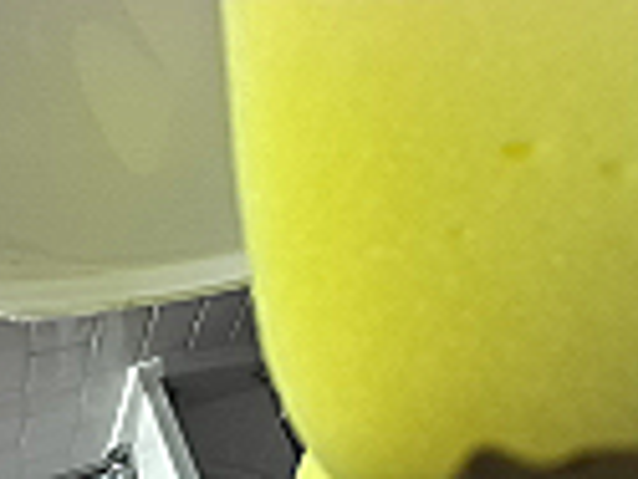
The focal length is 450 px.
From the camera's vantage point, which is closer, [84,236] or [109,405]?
[84,236]

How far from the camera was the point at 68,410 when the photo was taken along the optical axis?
0.77m

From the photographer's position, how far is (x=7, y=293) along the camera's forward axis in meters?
0.20

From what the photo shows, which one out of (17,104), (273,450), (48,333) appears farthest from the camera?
(273,450)

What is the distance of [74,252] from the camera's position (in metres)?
0.22

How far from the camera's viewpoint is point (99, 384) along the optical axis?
76.1 cm

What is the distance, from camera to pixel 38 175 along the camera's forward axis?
20.2cm

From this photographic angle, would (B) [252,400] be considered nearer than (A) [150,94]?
No

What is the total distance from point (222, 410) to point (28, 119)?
840mm

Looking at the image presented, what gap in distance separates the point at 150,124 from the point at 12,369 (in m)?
0.61

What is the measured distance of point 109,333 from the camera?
693mm

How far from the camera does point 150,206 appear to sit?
22.6cm

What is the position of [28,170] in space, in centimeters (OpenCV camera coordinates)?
(-12.5, -3.0, 20.0)

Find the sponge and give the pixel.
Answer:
(502, 231)

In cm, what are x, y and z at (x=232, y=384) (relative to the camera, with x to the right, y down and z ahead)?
(-17.6, 29.9, 92.3)

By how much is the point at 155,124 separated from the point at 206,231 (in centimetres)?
5.9

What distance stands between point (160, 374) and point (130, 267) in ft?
2.02

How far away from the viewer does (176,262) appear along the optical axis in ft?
0.78
